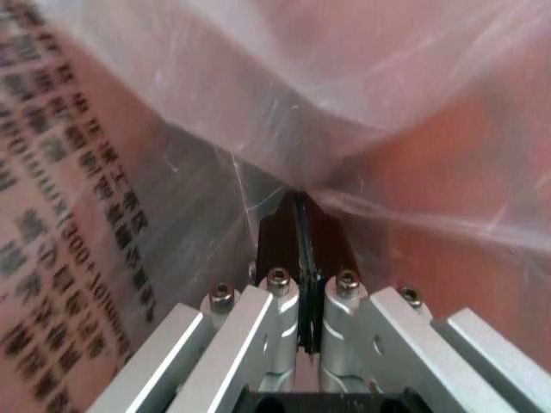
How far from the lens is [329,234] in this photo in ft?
0.380
